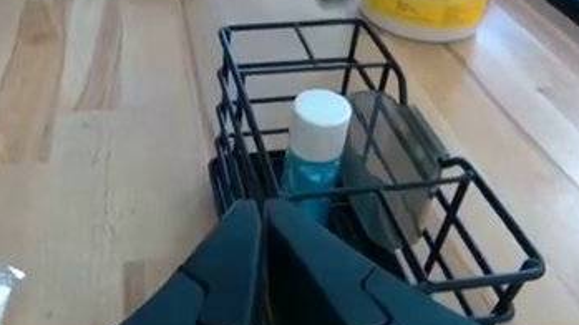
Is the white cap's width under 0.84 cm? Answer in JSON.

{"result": false}

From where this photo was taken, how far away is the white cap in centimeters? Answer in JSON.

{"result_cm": 20.7}

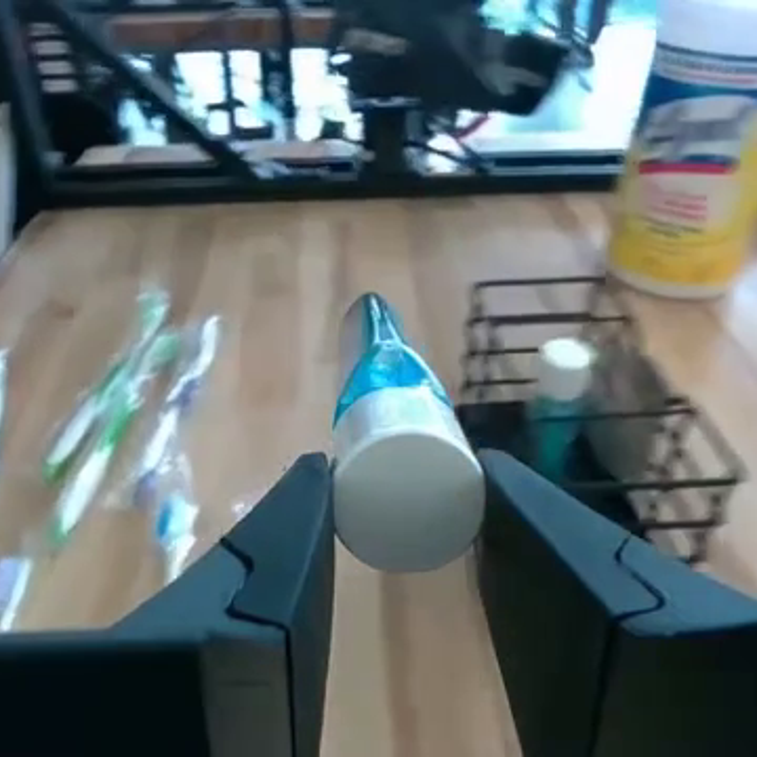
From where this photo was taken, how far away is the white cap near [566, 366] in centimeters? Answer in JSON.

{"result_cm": 30.5}

